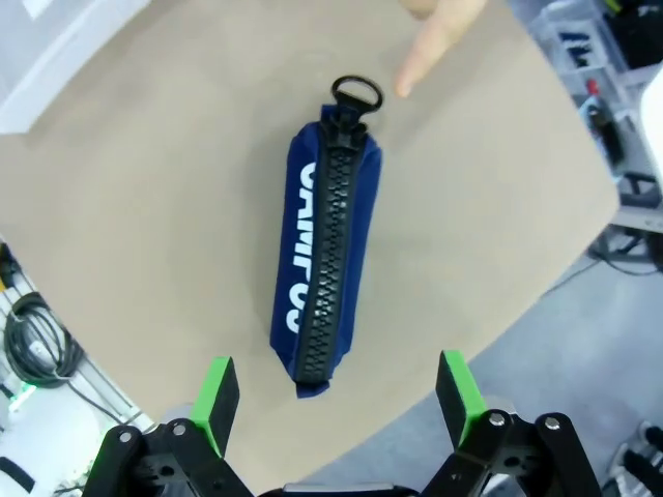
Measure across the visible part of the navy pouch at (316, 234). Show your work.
Actual size ~ 7.5 cm
Opposite edges: (282, 231), (366, 239)
Size in the image = sqrt((366 - 282)**2 + (239 - 231)**2) = 84 px
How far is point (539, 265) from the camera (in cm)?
37.3
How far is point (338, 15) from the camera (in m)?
0.307
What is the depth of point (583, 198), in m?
0.367
